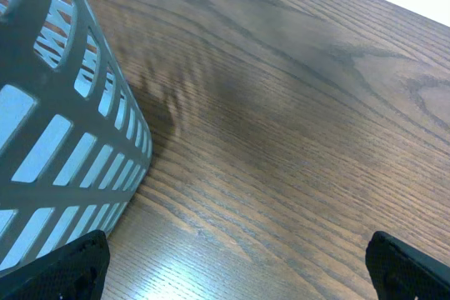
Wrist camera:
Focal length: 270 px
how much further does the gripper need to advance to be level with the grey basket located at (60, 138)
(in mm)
20
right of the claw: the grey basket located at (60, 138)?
nope
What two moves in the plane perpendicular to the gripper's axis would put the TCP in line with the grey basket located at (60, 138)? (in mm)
left: 64, up: 33
